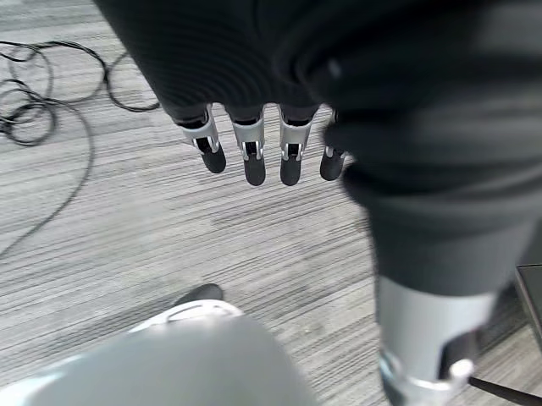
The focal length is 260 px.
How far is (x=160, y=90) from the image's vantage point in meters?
0.08

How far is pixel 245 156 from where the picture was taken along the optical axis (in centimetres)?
17.3

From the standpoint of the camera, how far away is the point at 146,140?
23.04 inches

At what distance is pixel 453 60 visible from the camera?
0.139ft

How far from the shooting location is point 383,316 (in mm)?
74

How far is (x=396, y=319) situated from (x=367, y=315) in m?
0.66

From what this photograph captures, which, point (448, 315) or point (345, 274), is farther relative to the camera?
point (345, 274)

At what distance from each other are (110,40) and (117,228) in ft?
1.48

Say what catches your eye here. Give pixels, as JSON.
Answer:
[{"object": "grey striped floor", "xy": [169, 238]}]

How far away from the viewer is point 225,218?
0.60 meters

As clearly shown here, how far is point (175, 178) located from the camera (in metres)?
0.58

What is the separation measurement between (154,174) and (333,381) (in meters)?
0.61

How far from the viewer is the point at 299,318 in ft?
2.00

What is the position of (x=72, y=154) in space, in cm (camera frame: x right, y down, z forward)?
(-41.8, -13.4, 54.4)

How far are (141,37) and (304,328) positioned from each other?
627mm

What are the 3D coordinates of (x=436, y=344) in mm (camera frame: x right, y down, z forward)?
(39, 31, 65)

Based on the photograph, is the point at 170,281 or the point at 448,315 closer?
the point at 448,315

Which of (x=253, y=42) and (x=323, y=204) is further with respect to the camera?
(x=323, y=204)
